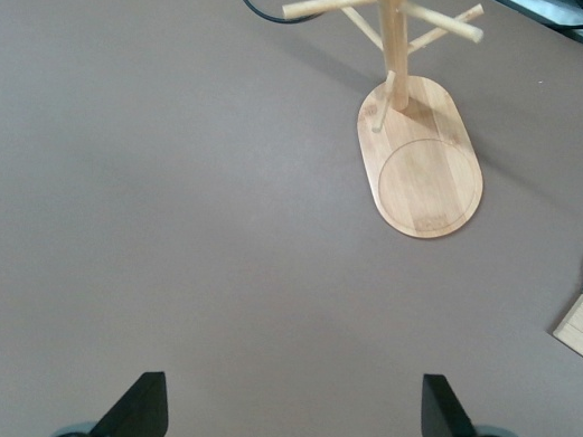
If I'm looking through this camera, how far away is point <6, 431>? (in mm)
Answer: 663 mm
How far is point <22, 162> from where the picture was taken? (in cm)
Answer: 72.5 cm
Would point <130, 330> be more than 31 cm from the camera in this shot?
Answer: Yes
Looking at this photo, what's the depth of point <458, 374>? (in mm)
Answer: 510 mm
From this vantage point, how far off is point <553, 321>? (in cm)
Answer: 49.1 cm
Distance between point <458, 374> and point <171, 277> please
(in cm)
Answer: 40.7 cm
